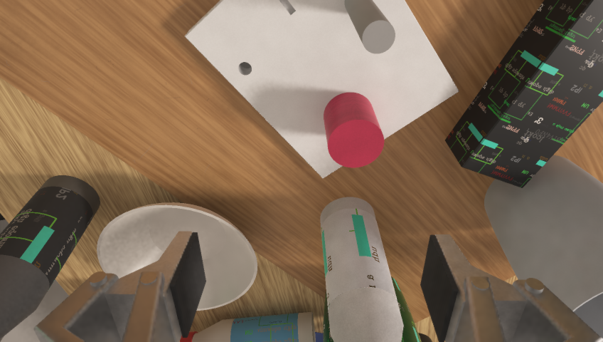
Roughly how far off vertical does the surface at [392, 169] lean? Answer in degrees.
90
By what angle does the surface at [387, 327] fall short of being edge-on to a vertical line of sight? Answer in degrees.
20
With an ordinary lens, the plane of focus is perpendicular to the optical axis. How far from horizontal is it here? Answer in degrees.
36
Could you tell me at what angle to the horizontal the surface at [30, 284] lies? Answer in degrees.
89
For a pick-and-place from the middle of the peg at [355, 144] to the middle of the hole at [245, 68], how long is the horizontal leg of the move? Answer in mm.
78
